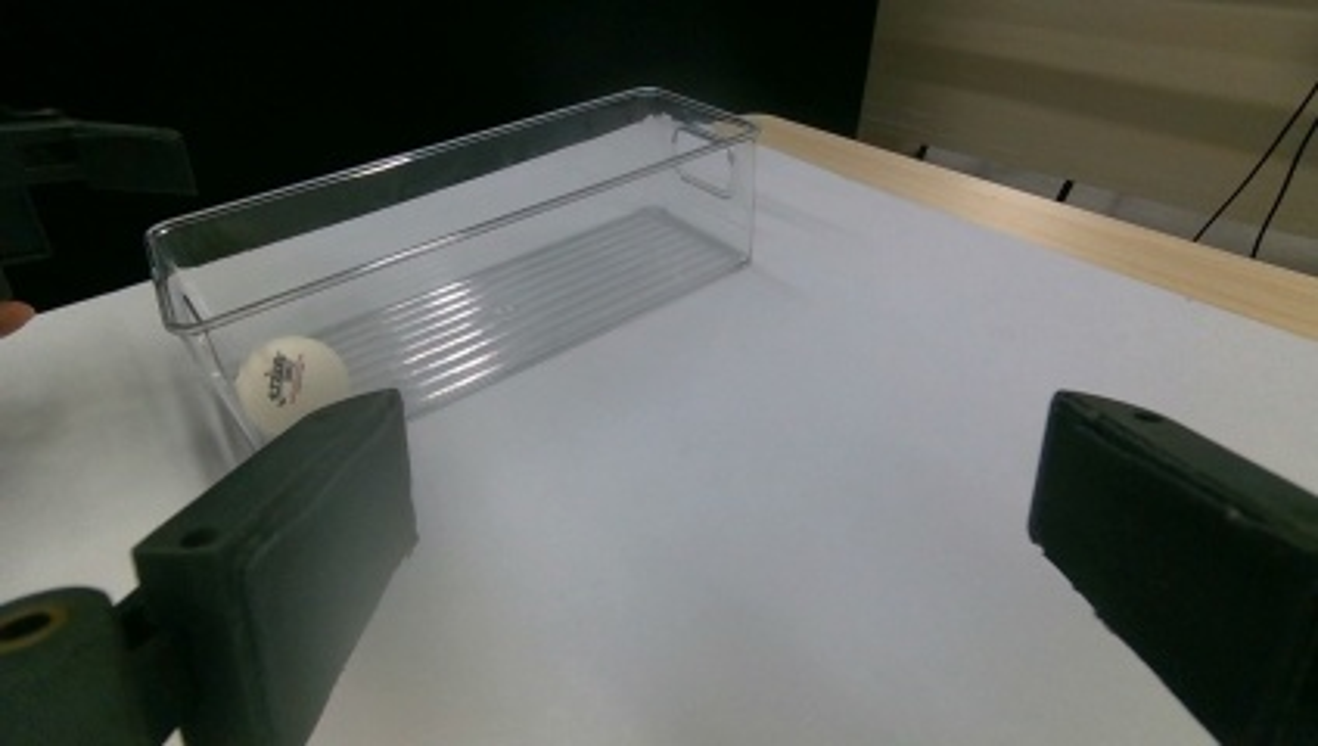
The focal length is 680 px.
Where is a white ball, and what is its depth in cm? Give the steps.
Location: (290, 380)
Opposite edges: (243, 404), (333, 355)
Apparent span = sqrt((333 - 243)^2 + (404 - 355)^2) = 102 px
Real span: about 3.5 cm
Depth = focal length * real span / apparent span = 680 * 3.5 / 102 = 23.3 cm
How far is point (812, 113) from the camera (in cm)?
123.7
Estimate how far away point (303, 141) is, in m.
0.766
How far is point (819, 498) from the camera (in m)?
0.237
